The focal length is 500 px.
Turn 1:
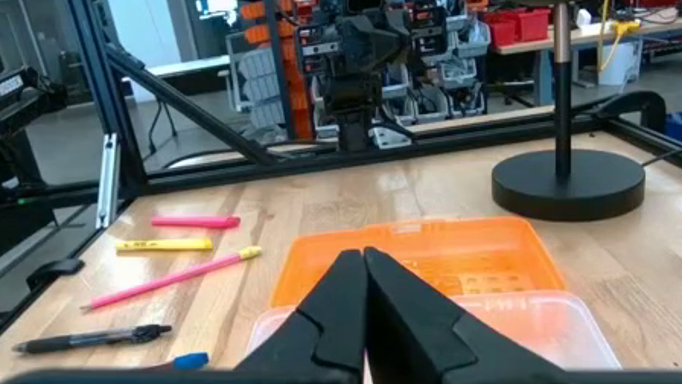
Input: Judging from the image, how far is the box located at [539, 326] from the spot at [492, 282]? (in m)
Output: approx. 0.088 m
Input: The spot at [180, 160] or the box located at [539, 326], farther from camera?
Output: the spot at [180, 160]
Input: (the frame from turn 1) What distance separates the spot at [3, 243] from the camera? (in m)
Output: approx. 2.633 m
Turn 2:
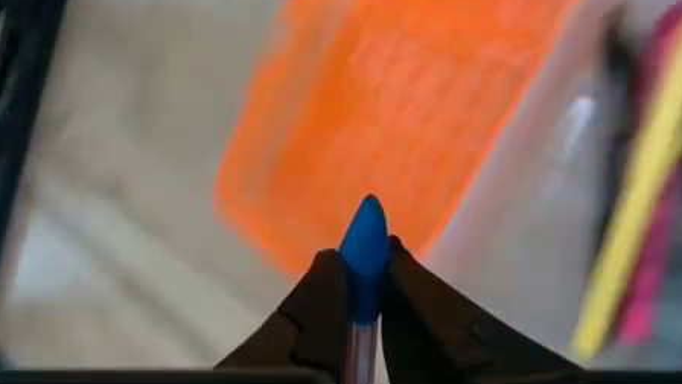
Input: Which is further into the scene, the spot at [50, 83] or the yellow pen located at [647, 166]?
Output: the spot at [50, 83]
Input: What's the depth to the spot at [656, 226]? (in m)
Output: approx. 0.206 m
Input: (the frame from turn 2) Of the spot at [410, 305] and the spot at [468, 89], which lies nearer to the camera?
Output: the spot at [410, 305]
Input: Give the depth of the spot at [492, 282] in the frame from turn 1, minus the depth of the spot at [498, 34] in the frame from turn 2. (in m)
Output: 0.173 m
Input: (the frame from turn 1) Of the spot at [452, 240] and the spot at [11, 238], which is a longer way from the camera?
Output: the spot at [11, 238]
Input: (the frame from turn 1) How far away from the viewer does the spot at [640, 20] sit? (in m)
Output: approx. 2.346 m
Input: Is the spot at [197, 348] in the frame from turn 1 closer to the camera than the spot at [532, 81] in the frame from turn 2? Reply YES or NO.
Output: NO
